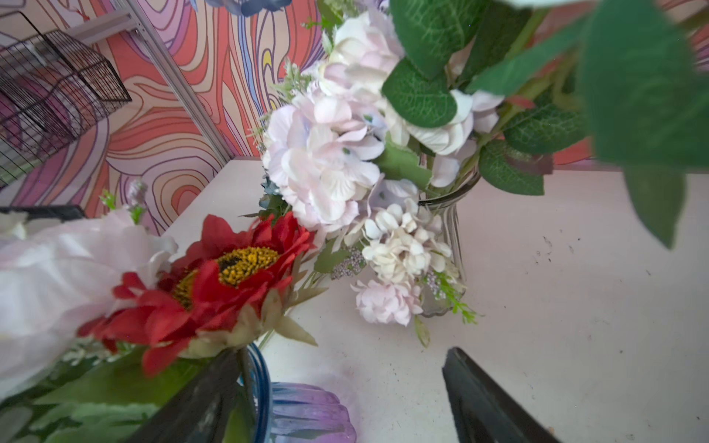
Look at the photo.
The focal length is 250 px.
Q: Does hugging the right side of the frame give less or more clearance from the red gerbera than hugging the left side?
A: more
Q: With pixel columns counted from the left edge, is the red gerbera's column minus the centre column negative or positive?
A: negative
